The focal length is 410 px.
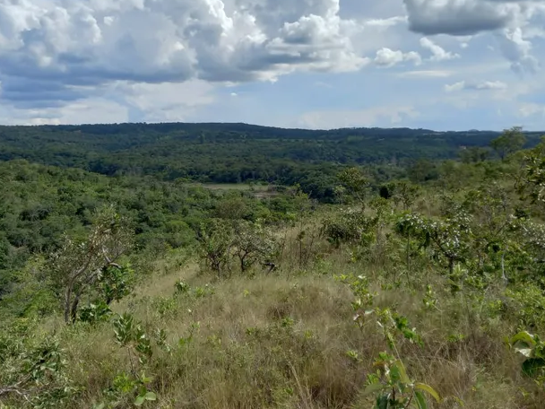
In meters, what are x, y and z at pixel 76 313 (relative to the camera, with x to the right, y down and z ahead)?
(-2.99, 1.65, 6.17)

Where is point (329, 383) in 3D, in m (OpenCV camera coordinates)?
(0.39, 1.26, 2.98)

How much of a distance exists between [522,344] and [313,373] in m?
1.37

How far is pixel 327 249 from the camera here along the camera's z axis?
35.3ft

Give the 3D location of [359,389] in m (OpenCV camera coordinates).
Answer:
(0.58, 1.23, 2.83)

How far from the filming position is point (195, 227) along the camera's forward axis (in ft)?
180

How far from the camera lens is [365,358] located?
3259 millimetres

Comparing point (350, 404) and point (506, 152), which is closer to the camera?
point (350, 404)

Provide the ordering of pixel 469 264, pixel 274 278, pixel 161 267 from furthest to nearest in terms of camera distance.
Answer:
pixel 161 267
pixel 274 278
pixel 469 264

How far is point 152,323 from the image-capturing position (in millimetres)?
4686

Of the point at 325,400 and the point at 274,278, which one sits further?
the point at 274,278

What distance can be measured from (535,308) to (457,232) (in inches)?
105

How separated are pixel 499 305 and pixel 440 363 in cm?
123

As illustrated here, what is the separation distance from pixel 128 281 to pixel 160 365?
12.5ft

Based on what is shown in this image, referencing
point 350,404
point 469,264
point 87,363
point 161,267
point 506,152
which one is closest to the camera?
point 350,404

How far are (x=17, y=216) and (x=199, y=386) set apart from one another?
69.3 meters

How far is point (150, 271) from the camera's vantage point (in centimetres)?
1753

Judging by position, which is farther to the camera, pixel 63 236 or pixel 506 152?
pixel 506 152

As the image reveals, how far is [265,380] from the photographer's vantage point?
10.1 feet

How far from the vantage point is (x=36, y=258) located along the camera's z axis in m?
8.64

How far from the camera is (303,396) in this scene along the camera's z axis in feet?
9.10

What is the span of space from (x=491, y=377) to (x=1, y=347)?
439cm

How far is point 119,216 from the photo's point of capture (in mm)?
6475
